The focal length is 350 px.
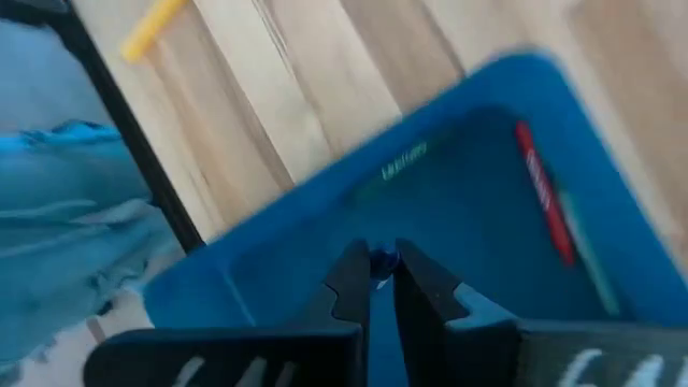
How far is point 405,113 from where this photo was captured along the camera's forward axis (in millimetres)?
217

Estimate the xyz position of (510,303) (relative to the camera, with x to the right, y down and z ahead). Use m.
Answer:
(0.098, 0.067, 0.215)

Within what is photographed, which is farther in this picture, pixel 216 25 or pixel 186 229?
pixel 186 229

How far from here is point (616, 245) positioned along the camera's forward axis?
0.188 m

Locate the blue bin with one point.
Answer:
[472, 184]

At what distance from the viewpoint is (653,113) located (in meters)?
0.183

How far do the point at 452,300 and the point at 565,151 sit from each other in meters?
0.155

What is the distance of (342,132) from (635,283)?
0.188 meters

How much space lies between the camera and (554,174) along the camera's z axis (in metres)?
0.199

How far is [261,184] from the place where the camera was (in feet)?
0.829

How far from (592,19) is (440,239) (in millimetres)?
146

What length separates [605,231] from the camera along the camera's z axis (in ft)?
0.625

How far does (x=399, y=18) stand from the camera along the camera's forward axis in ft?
0.688

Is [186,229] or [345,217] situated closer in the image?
[345,217]

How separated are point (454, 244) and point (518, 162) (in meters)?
0.062

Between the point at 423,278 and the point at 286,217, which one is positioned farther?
the point at 286,217

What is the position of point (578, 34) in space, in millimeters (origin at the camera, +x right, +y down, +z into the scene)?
(123, -86, 186)

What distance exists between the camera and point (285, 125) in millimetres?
241
